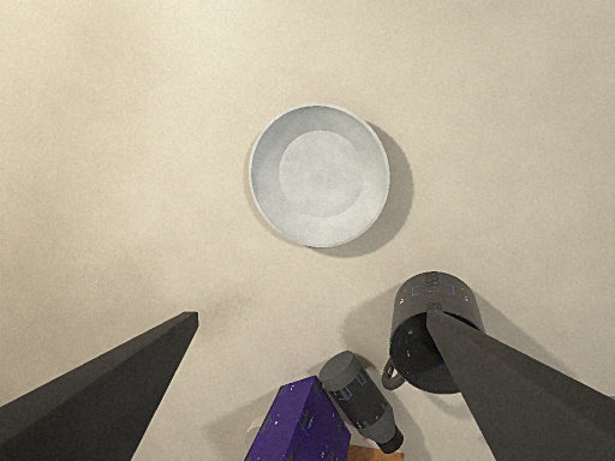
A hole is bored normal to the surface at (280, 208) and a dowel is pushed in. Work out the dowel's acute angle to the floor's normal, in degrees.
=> 37
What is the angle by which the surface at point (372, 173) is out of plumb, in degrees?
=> 53
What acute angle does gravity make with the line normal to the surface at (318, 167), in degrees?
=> 0
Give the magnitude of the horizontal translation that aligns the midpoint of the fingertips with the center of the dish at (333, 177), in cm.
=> 5.8
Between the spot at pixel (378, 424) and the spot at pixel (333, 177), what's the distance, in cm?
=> 26.6
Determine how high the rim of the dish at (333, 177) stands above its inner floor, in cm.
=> 1.9
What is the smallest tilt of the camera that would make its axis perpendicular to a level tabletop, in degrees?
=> 23
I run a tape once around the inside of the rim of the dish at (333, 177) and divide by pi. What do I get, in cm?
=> 13.5
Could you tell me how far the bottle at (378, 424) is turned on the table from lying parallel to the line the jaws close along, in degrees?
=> 54
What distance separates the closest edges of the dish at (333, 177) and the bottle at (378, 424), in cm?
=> 12.7
